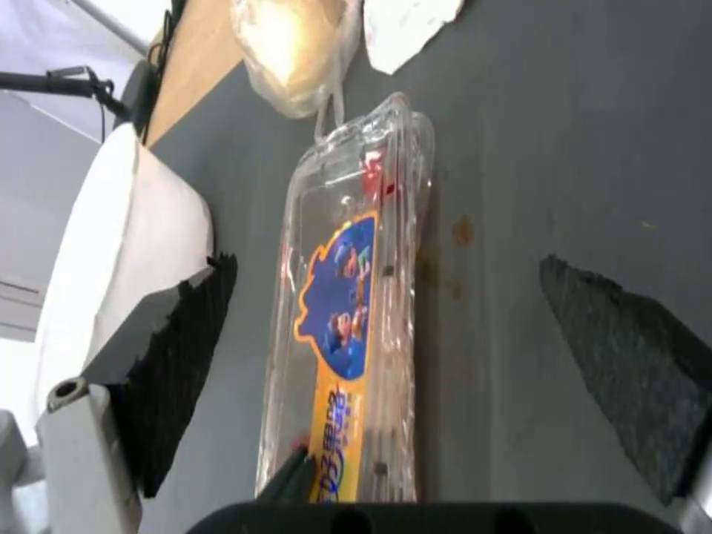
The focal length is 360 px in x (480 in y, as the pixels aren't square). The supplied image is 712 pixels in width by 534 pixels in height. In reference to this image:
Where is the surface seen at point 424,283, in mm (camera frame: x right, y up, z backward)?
(38, -7, -201)

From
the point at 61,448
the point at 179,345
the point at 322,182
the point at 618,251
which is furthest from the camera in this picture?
the point at 322,182

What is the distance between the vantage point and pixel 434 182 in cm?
21.2

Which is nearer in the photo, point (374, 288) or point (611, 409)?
point (611, 409)

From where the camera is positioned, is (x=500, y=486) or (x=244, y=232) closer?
(x=500, y=486)

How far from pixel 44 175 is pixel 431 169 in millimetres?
1182

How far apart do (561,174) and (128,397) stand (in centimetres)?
17.9

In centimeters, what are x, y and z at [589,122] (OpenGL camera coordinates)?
(10.8, 5.0, -16.5)

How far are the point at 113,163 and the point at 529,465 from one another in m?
0.432

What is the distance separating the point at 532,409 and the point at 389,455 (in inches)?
2.50

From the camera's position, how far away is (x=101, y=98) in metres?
0.700

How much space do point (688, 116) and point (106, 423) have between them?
20.5cm

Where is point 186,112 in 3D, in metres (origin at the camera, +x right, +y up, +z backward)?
(-0.256, 0.175, -0.538)

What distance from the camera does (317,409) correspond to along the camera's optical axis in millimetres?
182

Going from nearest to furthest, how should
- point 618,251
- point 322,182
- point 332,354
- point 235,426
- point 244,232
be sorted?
point 618,251 < point 332,354 < point 322,182 < point 235,426 < point 244,232

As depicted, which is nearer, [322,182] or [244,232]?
[322,182]

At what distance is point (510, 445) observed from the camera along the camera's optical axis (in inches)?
6.16

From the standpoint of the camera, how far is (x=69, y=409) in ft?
0.210

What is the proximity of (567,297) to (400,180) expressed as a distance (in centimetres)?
9.9

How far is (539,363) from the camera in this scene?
0.156m

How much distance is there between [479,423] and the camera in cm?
16.7

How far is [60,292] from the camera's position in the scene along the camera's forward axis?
15.97 inches

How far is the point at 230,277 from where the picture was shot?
0.387 feet
